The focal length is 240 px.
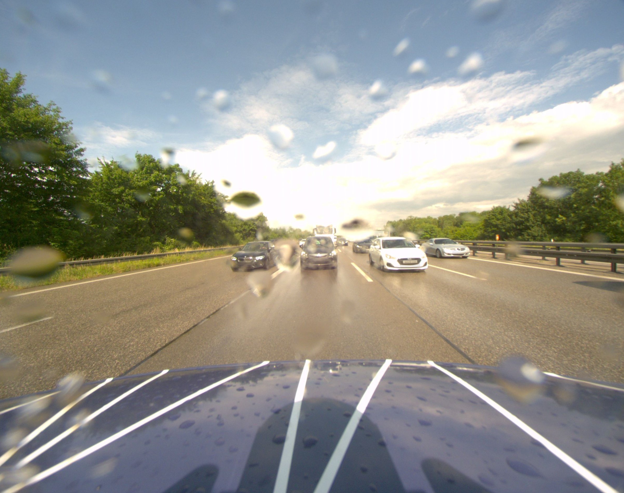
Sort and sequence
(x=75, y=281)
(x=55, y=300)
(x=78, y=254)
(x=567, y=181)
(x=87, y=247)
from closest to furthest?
(x=55, y=300) < (x=75, y=281) < (x=78, y=254) < (x=87, y=247) < (x=567, y=181)

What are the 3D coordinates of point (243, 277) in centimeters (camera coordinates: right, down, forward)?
(-299, 135, 1020)

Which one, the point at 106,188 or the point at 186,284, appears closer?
the point at 186,284

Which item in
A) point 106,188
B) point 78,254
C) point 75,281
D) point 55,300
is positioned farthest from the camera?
point 106,188

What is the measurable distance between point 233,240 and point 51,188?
945 inches

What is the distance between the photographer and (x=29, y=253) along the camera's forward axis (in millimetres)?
11382

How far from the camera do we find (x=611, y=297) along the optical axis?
19.2ft

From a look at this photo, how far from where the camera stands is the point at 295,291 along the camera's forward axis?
7404mm

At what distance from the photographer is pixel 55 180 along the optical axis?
37.4ft

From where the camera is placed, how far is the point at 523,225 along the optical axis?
137 ft

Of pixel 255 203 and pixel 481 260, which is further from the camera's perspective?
pixel 255 203

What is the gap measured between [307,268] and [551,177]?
5059 centimetres

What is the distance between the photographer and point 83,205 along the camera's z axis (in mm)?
14385

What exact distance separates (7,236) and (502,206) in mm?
67212

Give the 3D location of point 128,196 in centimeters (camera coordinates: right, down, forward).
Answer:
(-1418, -383, 1798)

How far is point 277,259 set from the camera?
1400 centimetres

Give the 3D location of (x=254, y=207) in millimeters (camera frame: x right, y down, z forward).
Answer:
(-12016, -8172, 49008)

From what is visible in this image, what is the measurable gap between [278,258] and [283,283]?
5.44m

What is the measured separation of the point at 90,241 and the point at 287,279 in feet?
45.3

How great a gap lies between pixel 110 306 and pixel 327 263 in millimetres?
8014

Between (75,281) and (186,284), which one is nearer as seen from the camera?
(186,284)

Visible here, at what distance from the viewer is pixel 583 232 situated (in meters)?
36.1

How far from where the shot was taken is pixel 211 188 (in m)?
28.1
